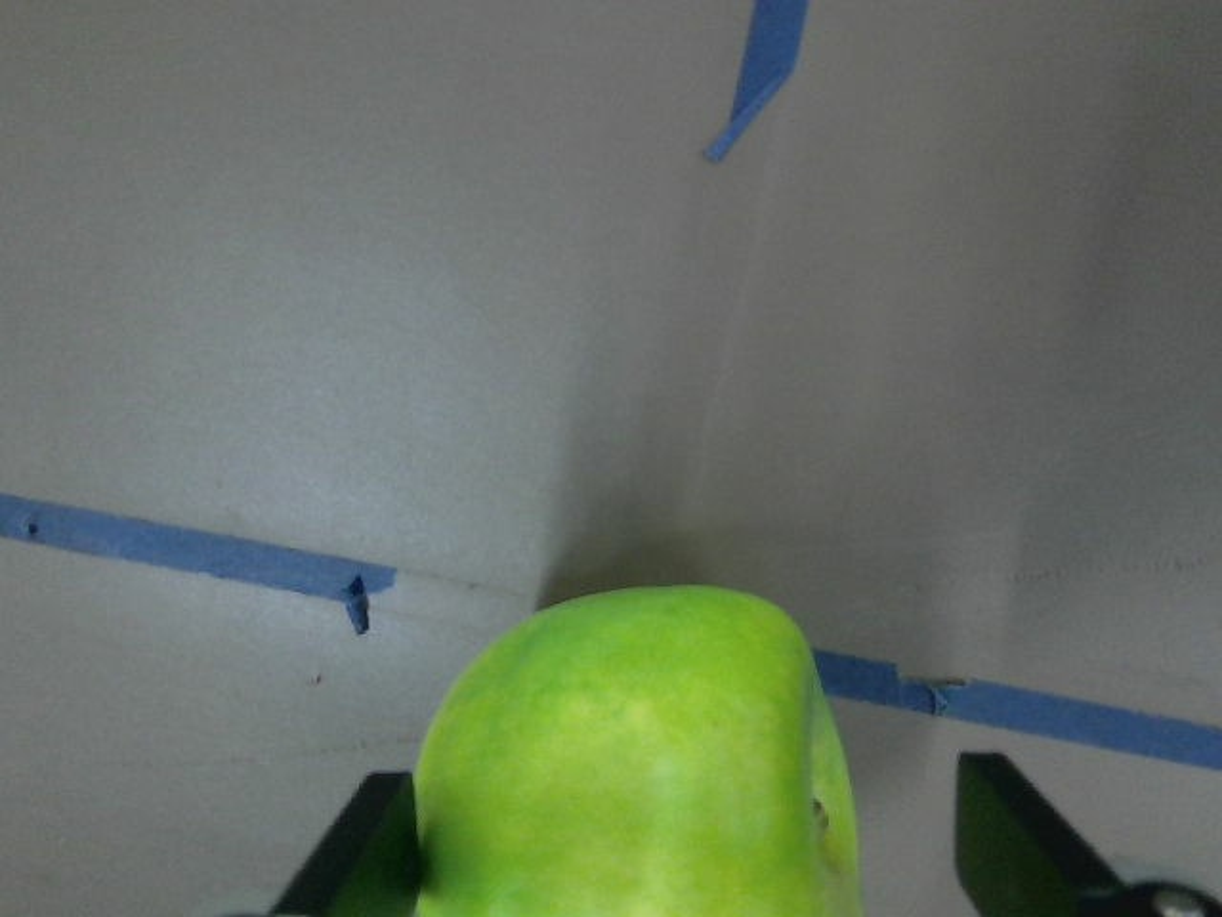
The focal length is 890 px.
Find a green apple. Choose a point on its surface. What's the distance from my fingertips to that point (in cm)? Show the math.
Where the fingertips would meet: at (680, 778), depth ~ 16.0 cm
Green apple: at (634, 755), depth ~ 14.3 cm
Forward = object depth - fingertip depth = 14.3 - 16.0 = -1.7 cm
Right of the fingertips ~ -0.9 cm
Down from the fingertips ~ -1.0 cm
Straight-line distance = sqrt(forward**2 + right**2 + down**2) = sqrt((-1.7)**2 + (-0.9)**2 + (-1.0)**2) = 2.2 cm
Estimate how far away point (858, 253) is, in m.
0.173
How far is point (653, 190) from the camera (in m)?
0.173
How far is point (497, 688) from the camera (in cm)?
16.1
